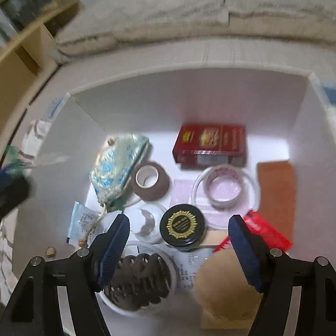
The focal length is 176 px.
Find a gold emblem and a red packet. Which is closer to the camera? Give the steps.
Gold emblem: pixel (182, 225), depth ≈ 16.7 cm
Red packet: pixel (211, 144), depth ≈ 20.5 cm
Depths: 16.7 < 20.5
Closer: gold emblem
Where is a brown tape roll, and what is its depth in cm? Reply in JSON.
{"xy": [149, 179], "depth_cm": 21.3}
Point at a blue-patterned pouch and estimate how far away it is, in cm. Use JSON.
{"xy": [119, 167], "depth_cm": 23.1}
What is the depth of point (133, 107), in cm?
23.1
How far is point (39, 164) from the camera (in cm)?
17.0
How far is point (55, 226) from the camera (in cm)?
19.4
